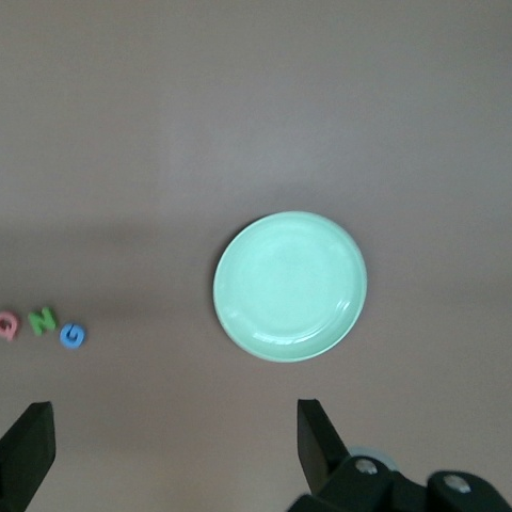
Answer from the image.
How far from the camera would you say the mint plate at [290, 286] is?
0.56 metres
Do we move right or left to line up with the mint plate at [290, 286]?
right
